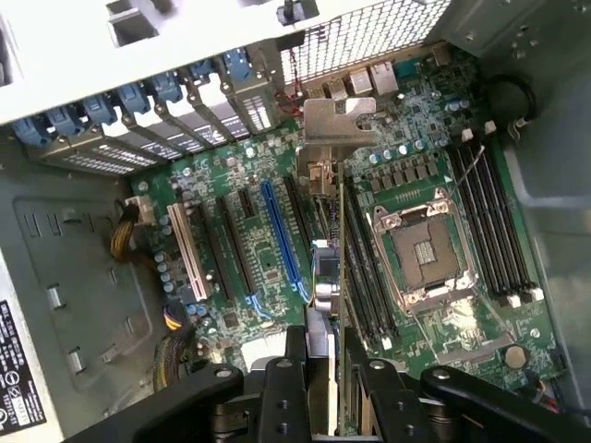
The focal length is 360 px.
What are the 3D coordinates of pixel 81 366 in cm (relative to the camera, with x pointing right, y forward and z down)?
(-12.3, 20.8, 8.2)

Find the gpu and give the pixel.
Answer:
(342,276)

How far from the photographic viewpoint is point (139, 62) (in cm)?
16.7

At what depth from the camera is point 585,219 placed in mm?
249

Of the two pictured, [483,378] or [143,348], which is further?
[483,378]

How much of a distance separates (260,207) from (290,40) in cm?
16.1

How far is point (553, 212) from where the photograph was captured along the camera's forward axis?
279mm

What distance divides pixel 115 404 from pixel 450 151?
317mm

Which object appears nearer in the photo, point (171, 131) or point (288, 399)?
point (288, 399)

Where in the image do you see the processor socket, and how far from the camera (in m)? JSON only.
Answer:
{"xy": [426, 248], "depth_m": 0.318}

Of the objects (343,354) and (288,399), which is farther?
(343,354)

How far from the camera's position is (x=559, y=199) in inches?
10.58

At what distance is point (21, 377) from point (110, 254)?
108 mm

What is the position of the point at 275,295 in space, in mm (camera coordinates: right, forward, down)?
(-17, 323, 62)

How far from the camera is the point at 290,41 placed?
0.602 ft

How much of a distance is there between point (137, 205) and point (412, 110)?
248 mm

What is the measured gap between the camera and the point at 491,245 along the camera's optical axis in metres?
0.314

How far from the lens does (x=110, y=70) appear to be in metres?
0.167

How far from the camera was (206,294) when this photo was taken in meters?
0.313
